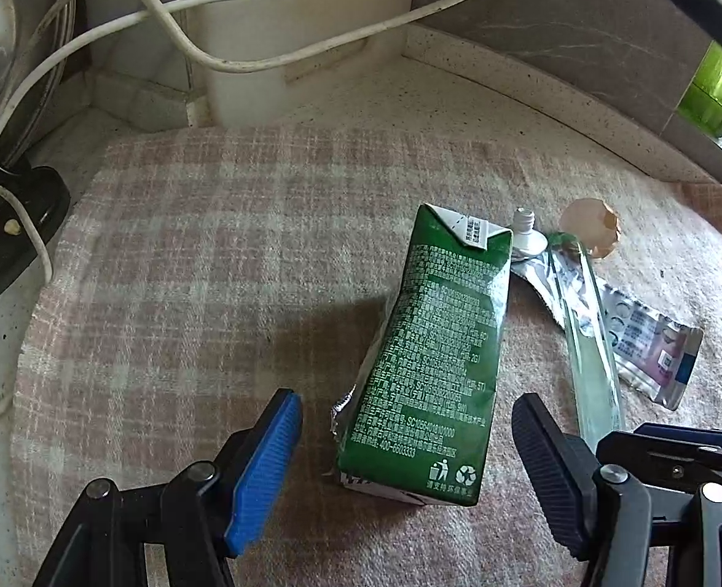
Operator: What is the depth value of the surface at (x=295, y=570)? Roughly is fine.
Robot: 0.12 m.
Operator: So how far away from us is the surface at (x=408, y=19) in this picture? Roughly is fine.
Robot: 0.20 m.
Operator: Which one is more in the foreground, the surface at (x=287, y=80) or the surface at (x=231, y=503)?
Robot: The surface at (x=231, y=503).
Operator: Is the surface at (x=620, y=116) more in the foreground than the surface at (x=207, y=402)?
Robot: No.
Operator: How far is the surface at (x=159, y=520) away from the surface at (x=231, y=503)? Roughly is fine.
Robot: 0.02 m.
